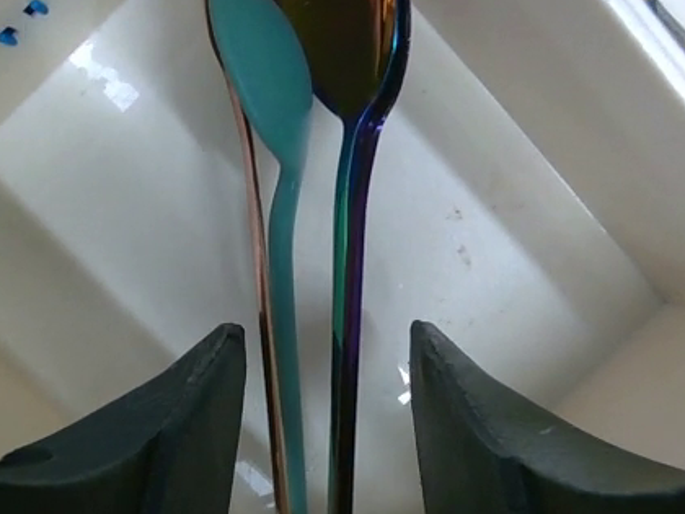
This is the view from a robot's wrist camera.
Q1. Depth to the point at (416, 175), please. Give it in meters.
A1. 0.166

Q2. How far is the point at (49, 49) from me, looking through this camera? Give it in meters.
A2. 0.142

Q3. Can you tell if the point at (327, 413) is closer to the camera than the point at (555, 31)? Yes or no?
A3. No.

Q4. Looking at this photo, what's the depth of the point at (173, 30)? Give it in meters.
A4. 0.155

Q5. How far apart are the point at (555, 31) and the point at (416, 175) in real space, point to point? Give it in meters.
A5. 0.058

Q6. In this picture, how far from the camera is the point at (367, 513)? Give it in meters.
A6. 0.180

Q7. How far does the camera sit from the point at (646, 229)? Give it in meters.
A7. 0.152

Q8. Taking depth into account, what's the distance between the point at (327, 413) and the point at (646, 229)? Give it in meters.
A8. 0.093

